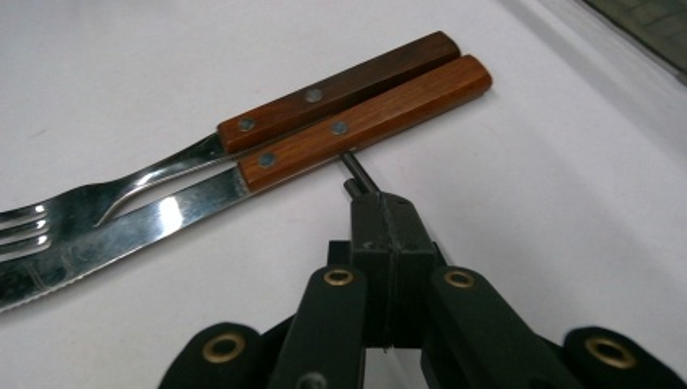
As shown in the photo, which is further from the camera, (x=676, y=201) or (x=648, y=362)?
(x=676, y=201)

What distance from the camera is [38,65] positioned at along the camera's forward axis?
0.530 feet

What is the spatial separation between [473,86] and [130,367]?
14.3cm

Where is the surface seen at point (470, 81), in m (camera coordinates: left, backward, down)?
(-0.046, -0.128, -0.041)

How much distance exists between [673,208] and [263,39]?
167mm

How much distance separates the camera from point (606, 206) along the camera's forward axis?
113 mm

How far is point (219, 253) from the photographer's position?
0.374ft

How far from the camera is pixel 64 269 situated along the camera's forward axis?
0.108m

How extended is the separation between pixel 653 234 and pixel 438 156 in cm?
7.0

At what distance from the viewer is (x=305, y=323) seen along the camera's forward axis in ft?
0.184

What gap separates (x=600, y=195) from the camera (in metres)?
0.115

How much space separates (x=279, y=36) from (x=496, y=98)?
0.098 m

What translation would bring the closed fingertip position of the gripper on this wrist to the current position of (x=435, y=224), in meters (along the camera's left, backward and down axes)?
(-0.021, -0.002, 0.003)

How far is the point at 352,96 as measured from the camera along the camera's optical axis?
129mm

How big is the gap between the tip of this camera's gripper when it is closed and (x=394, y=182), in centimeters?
1.7

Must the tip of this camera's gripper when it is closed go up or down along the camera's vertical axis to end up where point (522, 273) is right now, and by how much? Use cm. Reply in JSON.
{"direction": "down", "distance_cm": 1.7}

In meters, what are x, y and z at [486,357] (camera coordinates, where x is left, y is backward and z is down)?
(-0.020, -0.049, 0.023)

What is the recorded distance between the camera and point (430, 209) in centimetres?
11.7

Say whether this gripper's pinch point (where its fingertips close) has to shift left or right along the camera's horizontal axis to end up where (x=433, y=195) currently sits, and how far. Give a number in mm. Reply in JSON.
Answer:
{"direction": "right", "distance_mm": 22}

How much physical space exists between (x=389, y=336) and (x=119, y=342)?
8.2 cm

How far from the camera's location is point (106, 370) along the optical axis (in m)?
0.099

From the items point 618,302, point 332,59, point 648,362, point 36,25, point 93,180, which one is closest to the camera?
point 648,362

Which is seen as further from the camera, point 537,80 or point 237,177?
point 537,80

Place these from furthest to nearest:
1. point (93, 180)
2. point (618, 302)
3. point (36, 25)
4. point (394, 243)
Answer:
point (36, 25) > point (93, 180) > point (618, 302) > point (394, 243)

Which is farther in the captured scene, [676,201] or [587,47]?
[587,47]

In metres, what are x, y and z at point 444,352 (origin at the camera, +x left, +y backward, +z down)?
(-0.018, -0.064, 0.029)

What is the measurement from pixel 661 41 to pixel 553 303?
0.115 meters
